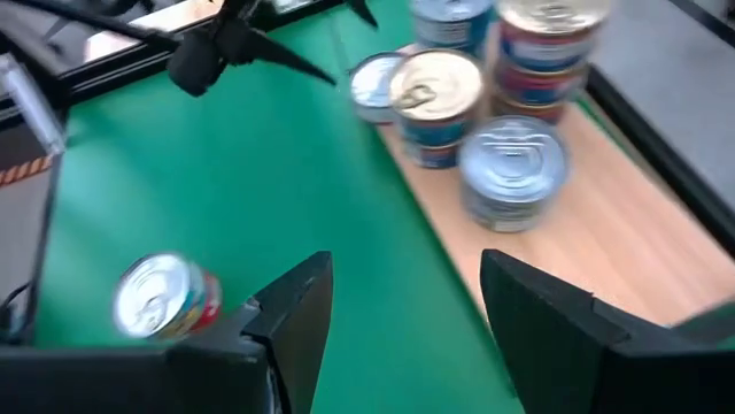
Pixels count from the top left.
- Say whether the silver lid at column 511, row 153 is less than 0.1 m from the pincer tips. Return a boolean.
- False
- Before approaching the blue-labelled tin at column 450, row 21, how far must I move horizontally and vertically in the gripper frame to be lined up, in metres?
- Move the gripper 0.07 m to the right and 0.10 m up.
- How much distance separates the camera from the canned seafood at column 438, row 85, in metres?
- Looks like 0.34 m.
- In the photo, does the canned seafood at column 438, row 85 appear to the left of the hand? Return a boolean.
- False
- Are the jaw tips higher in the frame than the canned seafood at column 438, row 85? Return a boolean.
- False.
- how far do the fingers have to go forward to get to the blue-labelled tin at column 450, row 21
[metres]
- Roughly 0.30 m.
